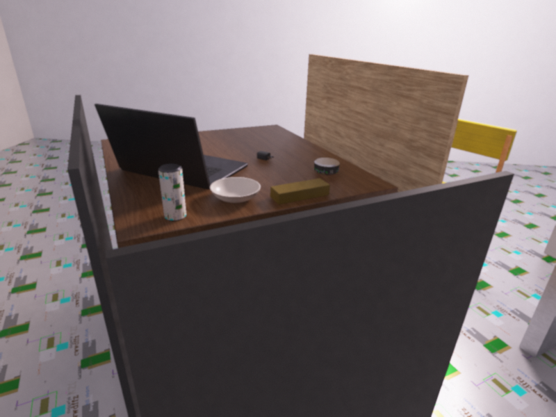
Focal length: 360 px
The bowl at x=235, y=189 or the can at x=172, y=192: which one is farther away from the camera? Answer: The bowl
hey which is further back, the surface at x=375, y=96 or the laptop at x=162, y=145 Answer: The surface at x=375, y=96
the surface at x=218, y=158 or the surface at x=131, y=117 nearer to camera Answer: The surface at x=131, y=117
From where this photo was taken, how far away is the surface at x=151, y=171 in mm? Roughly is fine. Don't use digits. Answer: One thousand one hundred thirty-one millimetres
